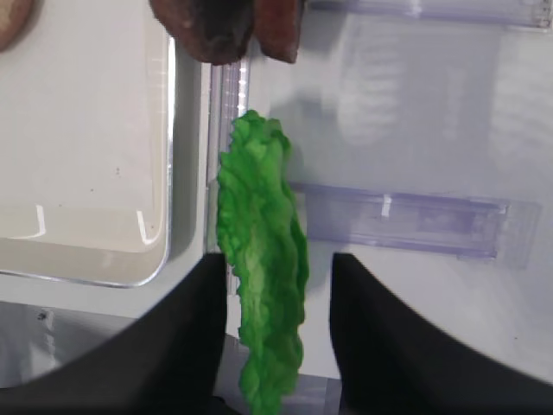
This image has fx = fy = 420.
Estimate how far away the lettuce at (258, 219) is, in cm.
17.1
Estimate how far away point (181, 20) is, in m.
0.147
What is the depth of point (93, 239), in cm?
26.0
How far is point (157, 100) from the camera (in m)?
0.233
